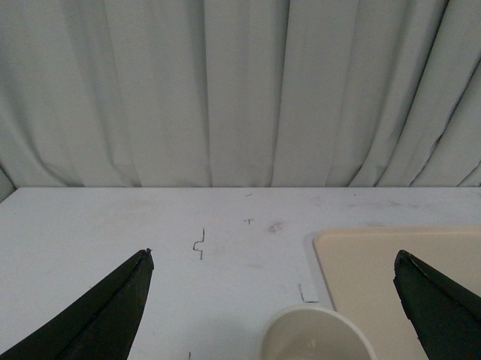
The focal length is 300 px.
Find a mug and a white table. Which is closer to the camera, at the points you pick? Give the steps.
Mug: at (316, 334), depth ≈ 28.4 cm
White table: at (91, 226), depth ≈ 50.8 cm
Depths: 28.4 < 50.8
Closer: mug
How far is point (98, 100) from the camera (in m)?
0.492
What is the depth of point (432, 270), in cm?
8.7
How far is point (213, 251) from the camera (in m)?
0.458
